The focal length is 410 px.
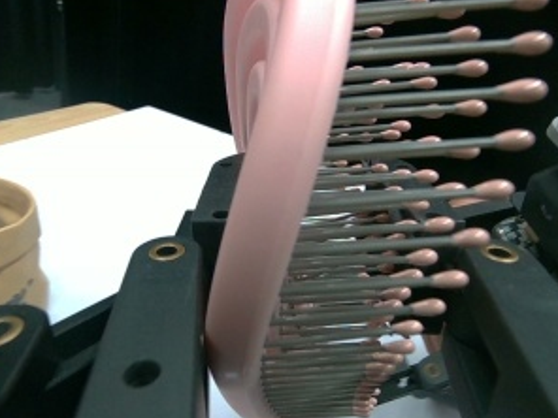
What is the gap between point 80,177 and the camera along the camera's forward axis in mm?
393

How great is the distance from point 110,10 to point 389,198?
4.725 ft

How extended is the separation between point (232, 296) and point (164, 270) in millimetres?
16

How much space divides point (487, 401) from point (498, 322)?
20 millimetres

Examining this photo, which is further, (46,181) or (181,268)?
(46,181)

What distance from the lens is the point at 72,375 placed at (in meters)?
0.064

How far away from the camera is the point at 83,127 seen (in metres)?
0.496

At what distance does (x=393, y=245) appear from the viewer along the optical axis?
78mm

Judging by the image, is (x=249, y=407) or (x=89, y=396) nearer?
(x=89, y=396)

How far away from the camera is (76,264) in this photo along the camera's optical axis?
290 mm

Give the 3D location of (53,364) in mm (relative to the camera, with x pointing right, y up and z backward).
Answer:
(-35, -24, -63)

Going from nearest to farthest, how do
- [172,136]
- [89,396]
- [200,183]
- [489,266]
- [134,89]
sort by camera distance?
[89,396]
[489,266]
[200,183]
[172,136]
[134,89]

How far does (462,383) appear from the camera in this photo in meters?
0.077

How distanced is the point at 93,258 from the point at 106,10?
123.3 cm

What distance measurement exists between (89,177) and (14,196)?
7.09 inches

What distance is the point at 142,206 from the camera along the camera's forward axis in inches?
14.57

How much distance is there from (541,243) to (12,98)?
2594mm

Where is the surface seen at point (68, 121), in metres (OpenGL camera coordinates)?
(-0.282, 0.118, -0.548)

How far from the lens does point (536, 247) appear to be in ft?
0.546

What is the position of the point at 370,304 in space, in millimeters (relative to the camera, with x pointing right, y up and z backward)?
(19, -20, -87)

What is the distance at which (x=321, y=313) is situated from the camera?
8.5 centimetres

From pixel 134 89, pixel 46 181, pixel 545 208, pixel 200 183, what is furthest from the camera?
pixel 134 89

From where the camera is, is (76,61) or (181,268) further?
(76,61)
